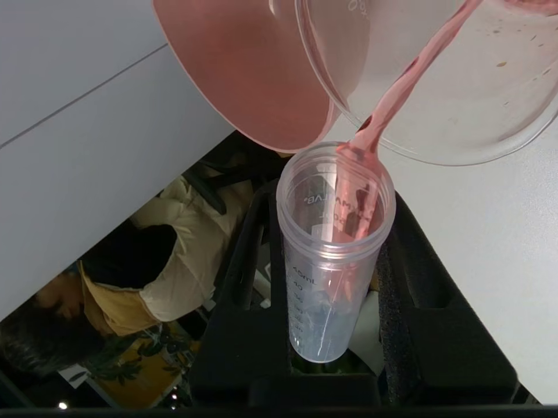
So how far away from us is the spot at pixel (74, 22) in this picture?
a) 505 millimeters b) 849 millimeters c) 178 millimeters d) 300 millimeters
d) 300 millimeters
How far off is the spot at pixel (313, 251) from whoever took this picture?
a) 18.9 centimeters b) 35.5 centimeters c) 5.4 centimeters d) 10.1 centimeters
d) 10.1 centimeters
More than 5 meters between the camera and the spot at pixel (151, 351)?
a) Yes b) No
b) No
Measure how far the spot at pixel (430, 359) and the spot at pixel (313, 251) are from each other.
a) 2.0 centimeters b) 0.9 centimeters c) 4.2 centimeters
c) 4.2 centimeters
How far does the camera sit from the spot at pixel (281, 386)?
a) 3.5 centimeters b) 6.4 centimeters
b) 6.4 centimeters
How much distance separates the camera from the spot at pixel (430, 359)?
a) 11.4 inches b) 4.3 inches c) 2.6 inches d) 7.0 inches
c) 2.6 inches
